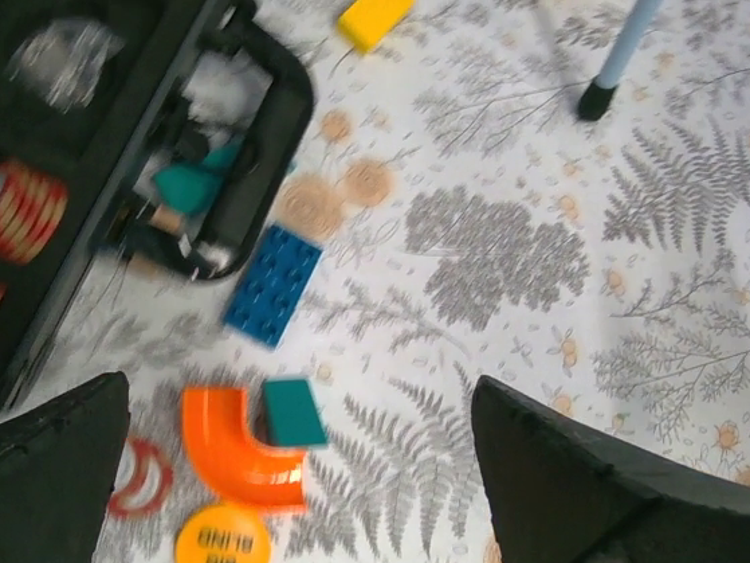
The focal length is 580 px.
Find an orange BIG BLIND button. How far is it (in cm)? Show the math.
Pixel: (223, 551)
Edges: (176, 553), (270, 553)
Span in the image = 270 − 176 = 94 px
Real span ≈ 4.8 cm
Distance from the camera = focal length × real span / span in the image = 580 × 4.8 / 94 = 29.6 cm
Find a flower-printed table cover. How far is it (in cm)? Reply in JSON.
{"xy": [586, 261], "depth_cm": 37.9}
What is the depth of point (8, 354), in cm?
23.4
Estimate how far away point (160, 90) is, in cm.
26.8
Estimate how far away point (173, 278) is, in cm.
30.9
